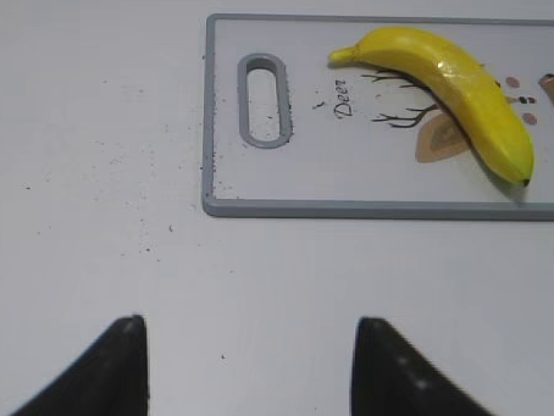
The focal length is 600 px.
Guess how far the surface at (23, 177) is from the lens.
419mm
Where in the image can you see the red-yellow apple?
This photo doesn't show any red-yellow apple.
